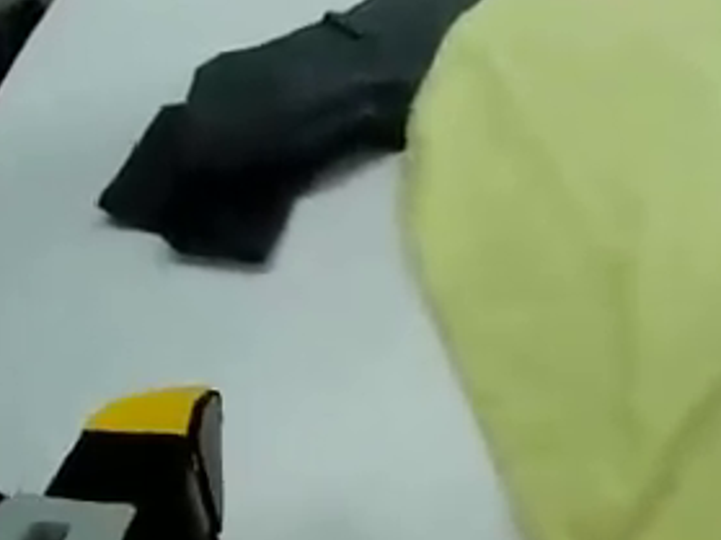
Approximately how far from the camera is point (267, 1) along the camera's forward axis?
31.2 centimetres

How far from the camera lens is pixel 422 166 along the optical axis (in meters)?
0.231

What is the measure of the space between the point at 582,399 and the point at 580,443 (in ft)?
0.052

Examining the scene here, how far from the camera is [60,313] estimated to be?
21.7 centimetres

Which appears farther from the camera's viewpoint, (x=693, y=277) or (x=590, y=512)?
(x=693, y=277)

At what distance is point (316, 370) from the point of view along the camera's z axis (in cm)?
19.4

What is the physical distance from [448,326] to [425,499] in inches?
2.48

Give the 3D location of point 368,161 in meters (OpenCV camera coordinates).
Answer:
(0.003, -0.047, 0.238)

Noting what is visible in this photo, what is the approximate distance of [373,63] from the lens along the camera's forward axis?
0.862 ft

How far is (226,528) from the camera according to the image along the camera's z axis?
0.555 ft

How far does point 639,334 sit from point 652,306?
0.54 inches

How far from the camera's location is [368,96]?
0.252m

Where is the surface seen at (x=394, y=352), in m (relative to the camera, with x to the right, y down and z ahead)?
(0.011, 0.029, 0.194)

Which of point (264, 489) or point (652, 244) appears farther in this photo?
point (652, 244)

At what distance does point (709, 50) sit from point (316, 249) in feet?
0.810

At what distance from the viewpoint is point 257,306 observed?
210 millimetres

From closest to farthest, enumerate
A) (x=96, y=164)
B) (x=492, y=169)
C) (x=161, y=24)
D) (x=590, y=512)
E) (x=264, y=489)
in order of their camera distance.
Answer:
(x=590, y=512), (x=264, y=489), (x=492, y=169), (x=96, y=164), (x=161, y=24)

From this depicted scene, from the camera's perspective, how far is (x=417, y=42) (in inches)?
10.62

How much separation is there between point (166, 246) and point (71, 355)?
0.212 feet

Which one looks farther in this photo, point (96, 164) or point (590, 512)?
point (96, 164)

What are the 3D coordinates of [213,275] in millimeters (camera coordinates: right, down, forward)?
(-60, 4, 218)

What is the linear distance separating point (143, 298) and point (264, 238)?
0.059 m

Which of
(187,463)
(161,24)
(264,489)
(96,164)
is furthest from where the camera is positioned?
(161,24)
